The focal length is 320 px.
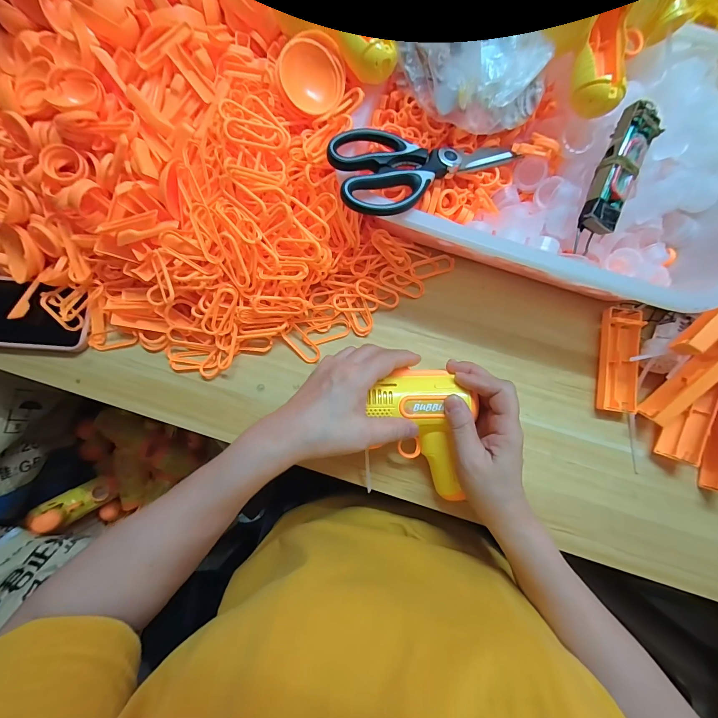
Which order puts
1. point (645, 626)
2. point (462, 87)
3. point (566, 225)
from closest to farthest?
point (462, 87) → point (566, 225) → point (645, 626)

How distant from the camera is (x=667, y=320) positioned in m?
0.342

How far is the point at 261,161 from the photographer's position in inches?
11.98

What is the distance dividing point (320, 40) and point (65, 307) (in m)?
0.372

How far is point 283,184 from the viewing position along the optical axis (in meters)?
0.294

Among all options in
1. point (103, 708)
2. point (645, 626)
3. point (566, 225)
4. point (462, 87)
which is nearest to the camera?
point (103, 708)

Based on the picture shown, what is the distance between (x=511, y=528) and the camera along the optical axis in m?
0.258

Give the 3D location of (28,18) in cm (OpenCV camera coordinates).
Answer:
(-35.7, -36.8, 34.9)

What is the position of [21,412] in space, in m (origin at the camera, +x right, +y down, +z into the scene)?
(-0.522, 0.082, 0.500)

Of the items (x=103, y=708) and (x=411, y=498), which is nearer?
(x=103, y=708)

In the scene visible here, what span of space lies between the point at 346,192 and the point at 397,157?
2.49 inches

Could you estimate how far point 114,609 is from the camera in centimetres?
22.3

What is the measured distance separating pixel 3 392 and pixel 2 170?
331 millimetres

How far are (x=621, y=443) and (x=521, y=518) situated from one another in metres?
0.168

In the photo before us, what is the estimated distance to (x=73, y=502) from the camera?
63.4 cm

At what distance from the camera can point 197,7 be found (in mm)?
315

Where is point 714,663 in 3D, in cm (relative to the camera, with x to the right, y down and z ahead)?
(66.7, 57.0, 60.5)

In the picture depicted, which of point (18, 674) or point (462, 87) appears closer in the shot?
point (18, 674)

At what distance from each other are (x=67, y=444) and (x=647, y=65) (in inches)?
40.94

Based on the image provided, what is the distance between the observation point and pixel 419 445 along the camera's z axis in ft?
1.045

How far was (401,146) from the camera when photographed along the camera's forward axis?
0.294 meters

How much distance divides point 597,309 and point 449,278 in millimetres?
164

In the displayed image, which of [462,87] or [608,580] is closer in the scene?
[462,87]
